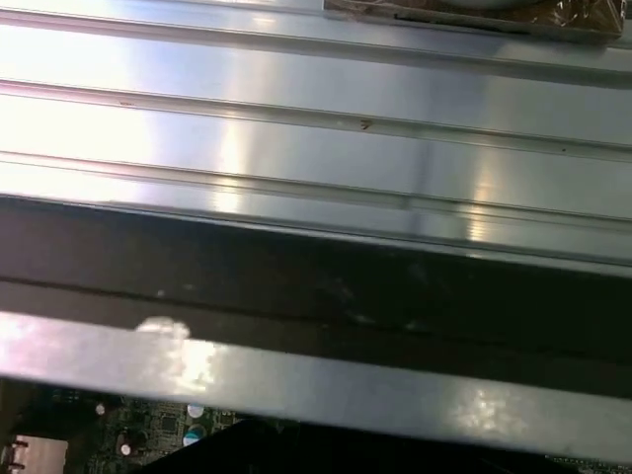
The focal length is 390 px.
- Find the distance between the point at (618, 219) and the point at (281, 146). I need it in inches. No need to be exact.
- About 7in, straight-line.
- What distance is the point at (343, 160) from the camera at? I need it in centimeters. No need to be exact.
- Somewhere near 22cm.
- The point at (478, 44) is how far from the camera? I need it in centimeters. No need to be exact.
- Around 22cm.
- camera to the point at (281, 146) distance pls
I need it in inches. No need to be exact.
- The point at (281, 146) sits about 9in away.
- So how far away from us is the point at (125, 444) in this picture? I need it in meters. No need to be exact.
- That's 0.19m.
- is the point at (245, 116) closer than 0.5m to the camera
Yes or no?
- Yes.
